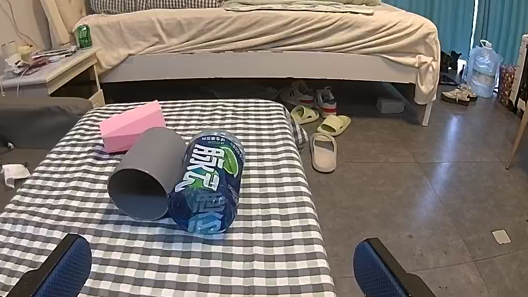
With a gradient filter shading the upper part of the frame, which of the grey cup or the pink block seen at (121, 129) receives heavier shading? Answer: The pink block.
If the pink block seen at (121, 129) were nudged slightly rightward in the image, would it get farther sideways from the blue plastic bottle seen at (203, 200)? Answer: No.
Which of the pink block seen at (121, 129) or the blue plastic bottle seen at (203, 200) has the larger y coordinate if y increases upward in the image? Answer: The pink block.
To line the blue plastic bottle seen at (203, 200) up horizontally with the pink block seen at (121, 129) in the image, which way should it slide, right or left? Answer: Left.
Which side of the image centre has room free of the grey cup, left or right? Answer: Right.
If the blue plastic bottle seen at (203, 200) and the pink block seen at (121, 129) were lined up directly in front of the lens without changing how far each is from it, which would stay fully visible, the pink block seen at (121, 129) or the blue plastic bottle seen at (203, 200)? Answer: The blue plastic bottle.
